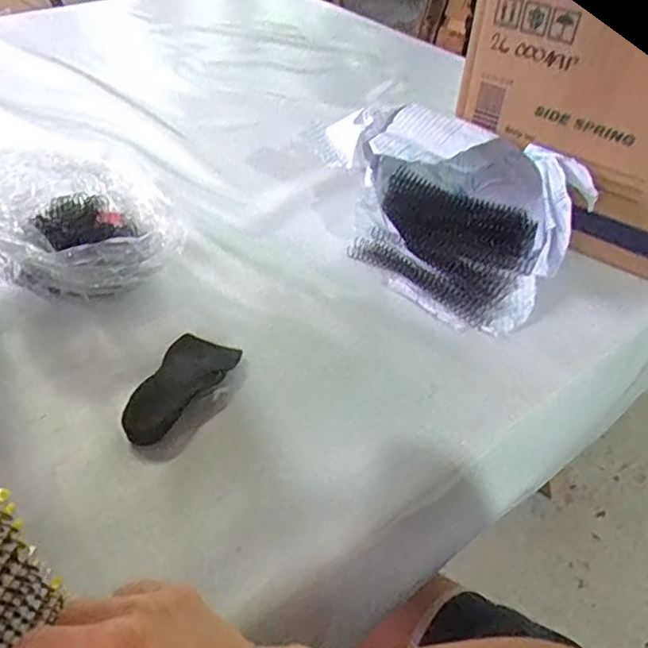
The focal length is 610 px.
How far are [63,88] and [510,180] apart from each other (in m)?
0.677

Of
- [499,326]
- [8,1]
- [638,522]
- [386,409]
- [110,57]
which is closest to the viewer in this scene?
[386,409]

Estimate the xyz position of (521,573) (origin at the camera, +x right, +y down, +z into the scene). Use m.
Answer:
(0.384, 0.486, 1.182)

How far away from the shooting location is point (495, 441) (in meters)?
0.489

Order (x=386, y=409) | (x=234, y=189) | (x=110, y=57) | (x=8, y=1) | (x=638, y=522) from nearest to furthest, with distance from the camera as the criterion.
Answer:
(x=386, y=409), (x=234, y=189), (x=110, y=57), (x=638, y=522), (x=8, y=1)

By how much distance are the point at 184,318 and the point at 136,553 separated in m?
0.232

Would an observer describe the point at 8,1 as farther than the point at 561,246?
Yes

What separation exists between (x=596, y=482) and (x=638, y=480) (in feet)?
0.301

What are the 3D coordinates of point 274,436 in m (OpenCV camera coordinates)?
(-0.039, 0.087, 0.473)

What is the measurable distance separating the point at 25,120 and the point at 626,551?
52.85 inches

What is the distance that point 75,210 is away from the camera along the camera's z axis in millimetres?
576

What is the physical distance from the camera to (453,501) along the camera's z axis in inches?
18.08

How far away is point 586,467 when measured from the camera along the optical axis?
1.372 meters

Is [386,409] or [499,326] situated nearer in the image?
[386,409]

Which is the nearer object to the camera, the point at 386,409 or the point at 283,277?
the point at 386,409

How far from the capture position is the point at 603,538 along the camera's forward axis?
1.270m

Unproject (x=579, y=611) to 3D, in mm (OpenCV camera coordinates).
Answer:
(483, 545, 1151)

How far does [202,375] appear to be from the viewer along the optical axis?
0.509m

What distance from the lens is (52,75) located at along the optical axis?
93.3cm

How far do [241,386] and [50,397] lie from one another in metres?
0.155

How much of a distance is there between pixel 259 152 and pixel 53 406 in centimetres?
45.4

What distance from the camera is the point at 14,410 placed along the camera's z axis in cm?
48.1

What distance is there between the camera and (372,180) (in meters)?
0.633
